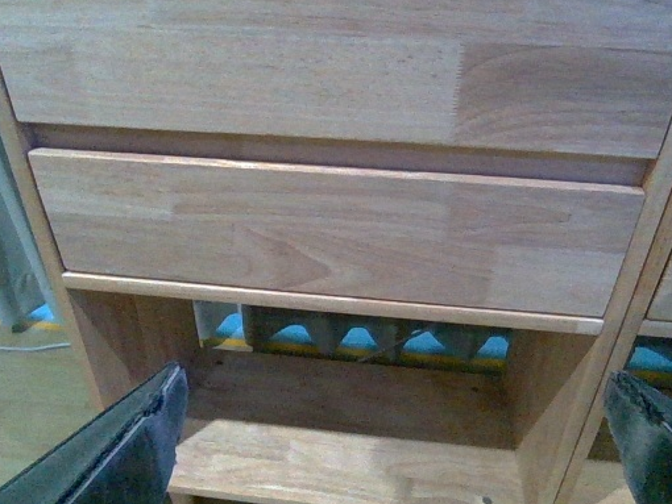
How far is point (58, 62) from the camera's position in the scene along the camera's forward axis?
446mm

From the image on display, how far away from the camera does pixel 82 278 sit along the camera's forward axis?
55.5cm

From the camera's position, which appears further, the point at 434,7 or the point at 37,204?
the point at 37,204

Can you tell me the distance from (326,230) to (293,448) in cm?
44.4

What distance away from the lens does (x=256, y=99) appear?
0.434m

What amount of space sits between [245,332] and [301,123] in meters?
0.679

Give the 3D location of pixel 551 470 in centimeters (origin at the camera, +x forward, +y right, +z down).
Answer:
(62.1, 26.3, 26.7)

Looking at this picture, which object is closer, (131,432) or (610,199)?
(131,432)

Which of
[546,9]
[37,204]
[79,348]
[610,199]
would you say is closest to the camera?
[546,9]

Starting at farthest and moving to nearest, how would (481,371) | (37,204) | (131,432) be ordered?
1. (481,371)
2. (37,204)
3. (131,432)

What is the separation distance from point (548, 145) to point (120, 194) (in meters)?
0.381

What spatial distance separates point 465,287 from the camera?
49.4 cm

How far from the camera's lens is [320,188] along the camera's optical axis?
0.463 m

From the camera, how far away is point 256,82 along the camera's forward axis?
427mm

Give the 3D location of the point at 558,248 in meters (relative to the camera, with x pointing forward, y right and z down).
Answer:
(0.461, 0.197, -0.003)

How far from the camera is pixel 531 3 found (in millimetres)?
369

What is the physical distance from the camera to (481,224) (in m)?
0.459

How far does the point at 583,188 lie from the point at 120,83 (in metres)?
0.394

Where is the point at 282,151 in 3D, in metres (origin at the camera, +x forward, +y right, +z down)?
(0.462, -0.046, -0.086)

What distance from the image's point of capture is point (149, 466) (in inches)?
3.35

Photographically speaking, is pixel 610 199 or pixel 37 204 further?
pixel 37 204

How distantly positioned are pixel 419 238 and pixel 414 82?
0.448 ft

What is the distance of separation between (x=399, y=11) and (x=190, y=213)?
25.5 centimetres
